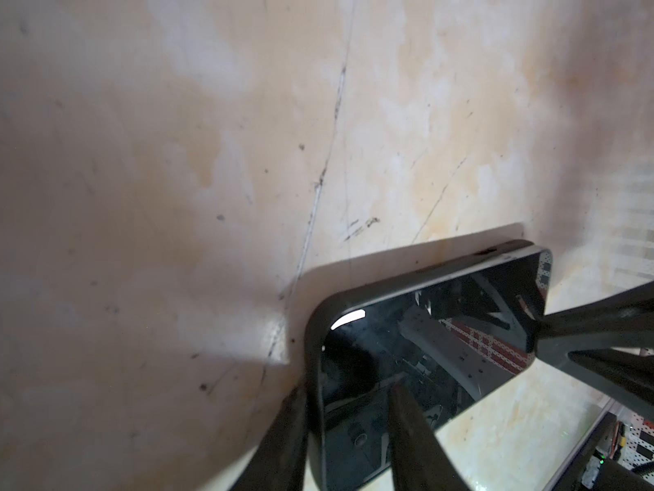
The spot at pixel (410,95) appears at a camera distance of 9.7 centimeters.
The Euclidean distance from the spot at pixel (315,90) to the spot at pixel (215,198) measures 4.0 centimeters.
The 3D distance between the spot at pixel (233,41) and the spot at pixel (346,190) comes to 4.7 centimeters.
